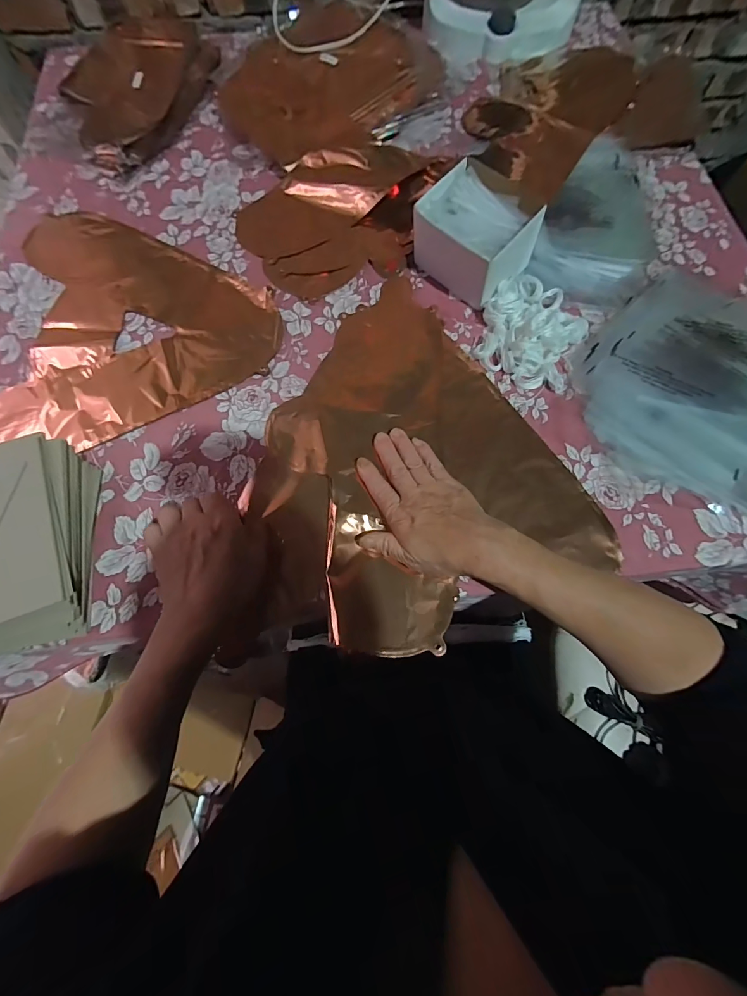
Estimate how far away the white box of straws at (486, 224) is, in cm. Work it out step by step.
Opposite edges: (416, 202), (525, 269)
True size: about 15.2 cm
Apparent size = sqrt((525 - 416)^2 + (269 - 202)^2) = 128 px
Focal length: about 380 px
Depth = focal length * true size / apparent size = 380 * 15.2 / 128 = 45.1 cm
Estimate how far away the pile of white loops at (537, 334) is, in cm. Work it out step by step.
Opposite edges: (558, 289), (518, 389)
True size: about 12.6 cm
Apparent size = sqrt((558 - 518)^2 + (389 - 289)^2) = 108 px
Depth = focal length * true size / apparent size = 380 * 12.6 / 108 = 44.3 cm
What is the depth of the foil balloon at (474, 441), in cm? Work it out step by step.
Opposite edges: (248, 514), (604, 514)
True size: about 38.7 cm
Apparent size = 604 - 248 = 356 px
Depth = focal length * true size / apparent size = 380 * 38.7 / 356 = 41.3 cm
